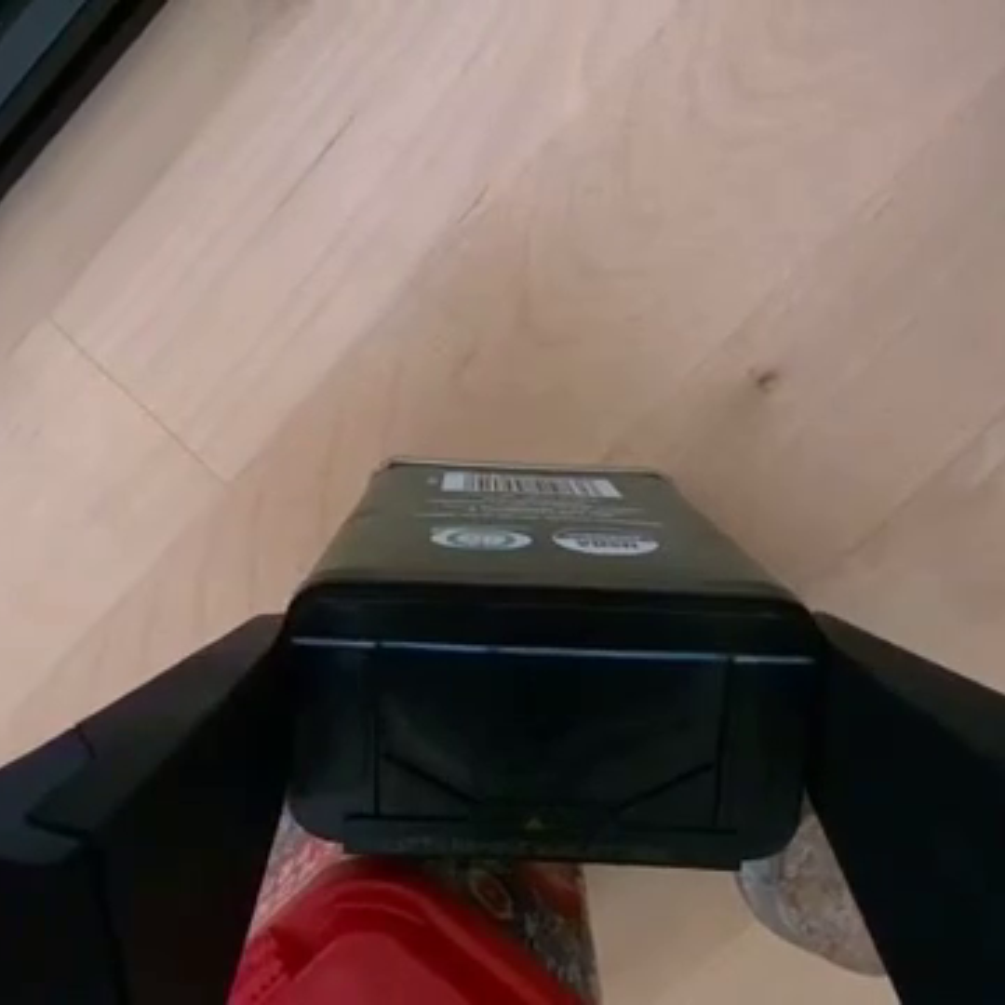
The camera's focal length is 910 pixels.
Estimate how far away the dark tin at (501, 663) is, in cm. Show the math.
Real size ≈ 5.3 cm
Edge pixels: (290, 656), (820, 675)
Apparent size = √((820 - 290)² + (675 - 656)²) = 530 px
Depth = focal length · real size / apparent size = 910 · 5.3 / 530 = 9.1 cm
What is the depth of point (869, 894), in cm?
8.7
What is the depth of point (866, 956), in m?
0.12
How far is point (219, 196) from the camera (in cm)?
16.1
